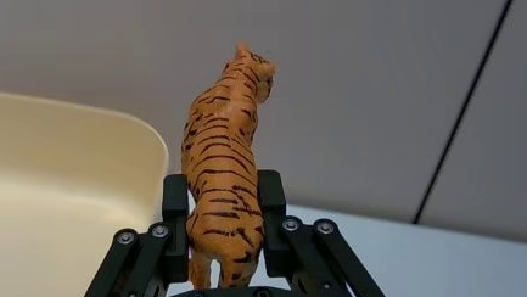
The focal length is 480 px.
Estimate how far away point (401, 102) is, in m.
0.365
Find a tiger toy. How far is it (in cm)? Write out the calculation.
Location: (226, 149)
Opposite edges: (181, 164), (255, 169)
Size in the image = sqrt((255 - 181)**2 + (169 - 164)**2) = 74 px
True size ~ 2.6 cm
Distance from the camera = focal length * true size / size in the image = 480 * 2.6 / 74 = 16.9 cm
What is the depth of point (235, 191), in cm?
15.6
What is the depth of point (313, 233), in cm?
14.8
